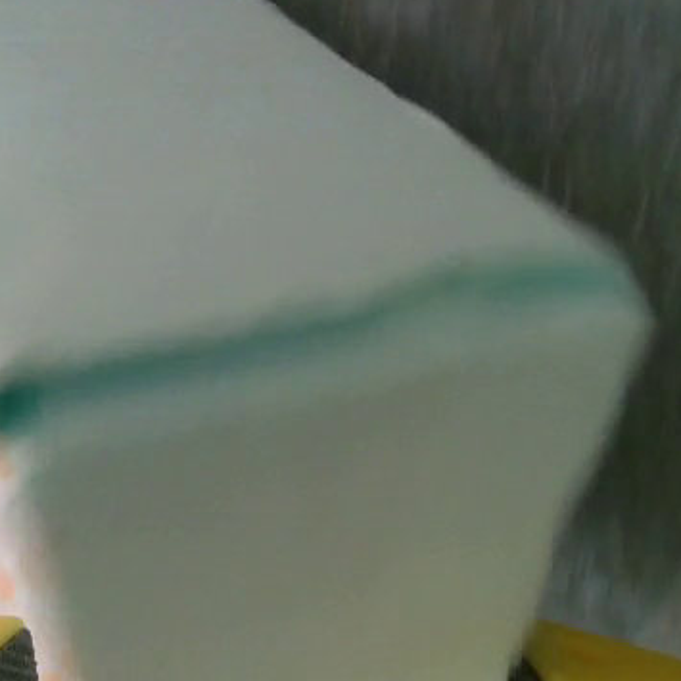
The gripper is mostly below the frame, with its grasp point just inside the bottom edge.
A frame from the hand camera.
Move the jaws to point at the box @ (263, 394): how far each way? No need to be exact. 0 centimetres to the right and 5 centimetres up
